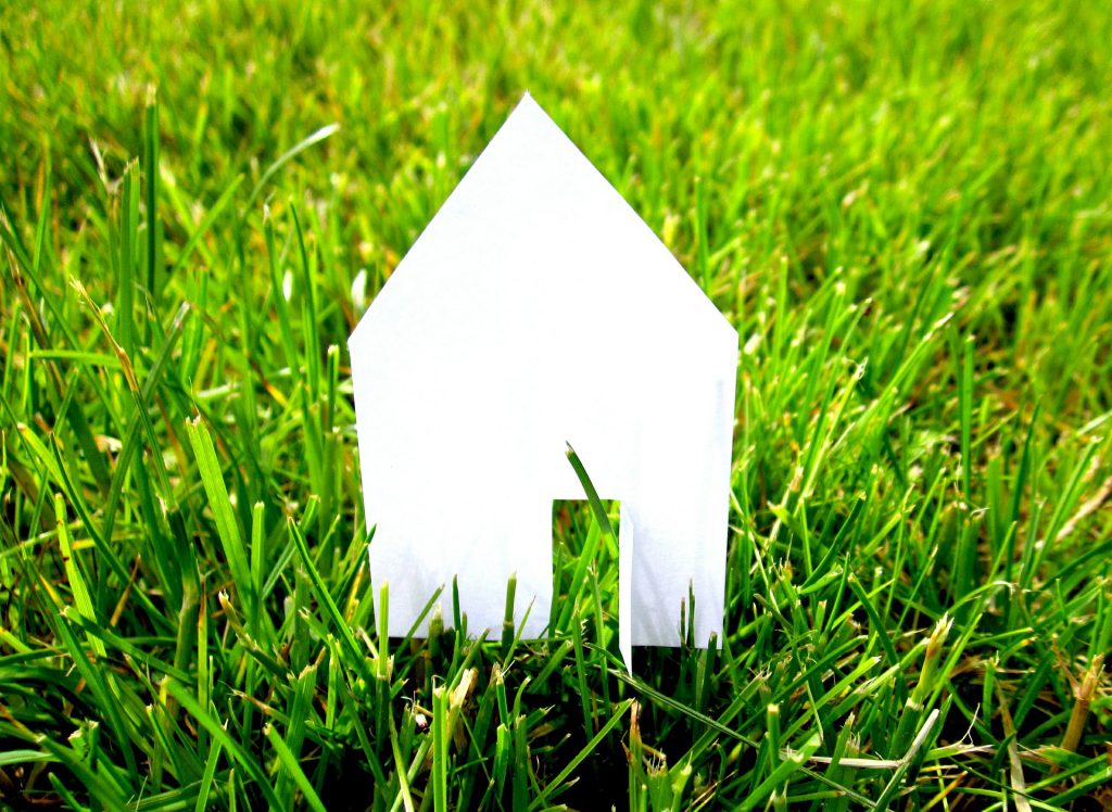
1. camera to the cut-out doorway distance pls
27.9 cm
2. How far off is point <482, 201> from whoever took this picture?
23.7 cm
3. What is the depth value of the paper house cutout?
24.8 cm
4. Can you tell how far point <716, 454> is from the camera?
25.0 cm
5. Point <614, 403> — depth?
24.9 cm
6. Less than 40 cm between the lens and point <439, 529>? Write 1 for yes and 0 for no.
1
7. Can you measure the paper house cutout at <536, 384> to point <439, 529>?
3.3 cm
